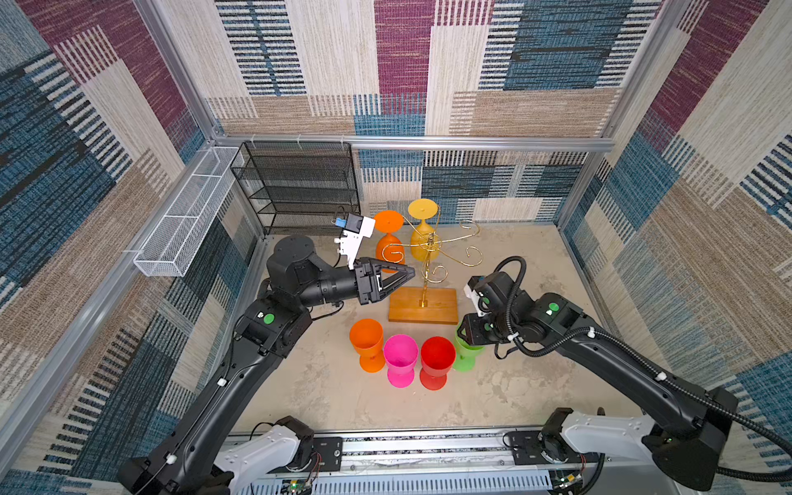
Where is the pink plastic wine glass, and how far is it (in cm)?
(401, 351), 81.6 cm
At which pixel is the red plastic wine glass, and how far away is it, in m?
(438, 353), 0.780 m
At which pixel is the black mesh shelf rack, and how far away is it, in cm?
(278, 177), 107.7 cm
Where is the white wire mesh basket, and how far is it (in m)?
(169, 251), 0.713 m
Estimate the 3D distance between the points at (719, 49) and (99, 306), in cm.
130.0
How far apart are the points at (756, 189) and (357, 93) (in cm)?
89.3
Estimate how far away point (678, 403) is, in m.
0.407
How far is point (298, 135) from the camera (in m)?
0.943
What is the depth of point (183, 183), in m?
0.798
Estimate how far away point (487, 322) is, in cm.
62.8
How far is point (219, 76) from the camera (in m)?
0.828
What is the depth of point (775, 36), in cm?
54.3
